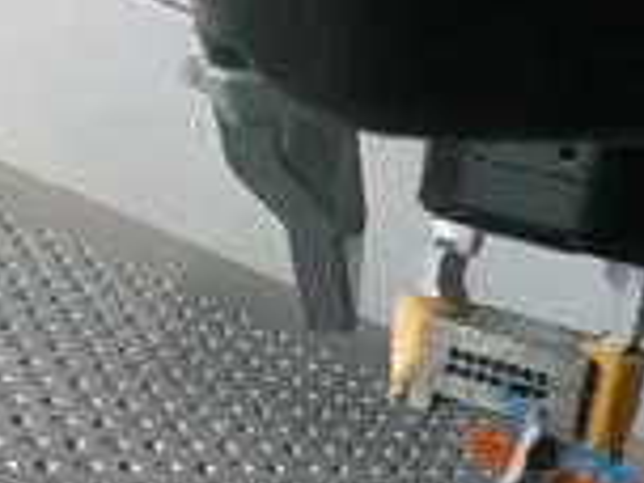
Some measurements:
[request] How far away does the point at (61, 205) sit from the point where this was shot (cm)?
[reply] 66.7 cm, roughly.
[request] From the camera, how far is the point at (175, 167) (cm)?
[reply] Roughly 120.3 cm.
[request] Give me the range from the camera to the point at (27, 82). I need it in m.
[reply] Maybe 1.214 m.
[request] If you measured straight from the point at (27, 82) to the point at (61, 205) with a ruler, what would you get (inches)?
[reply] About 22.7 in apart.
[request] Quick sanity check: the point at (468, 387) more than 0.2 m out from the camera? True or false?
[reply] true
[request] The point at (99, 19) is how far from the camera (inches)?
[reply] Its depth is about 46.7 in.
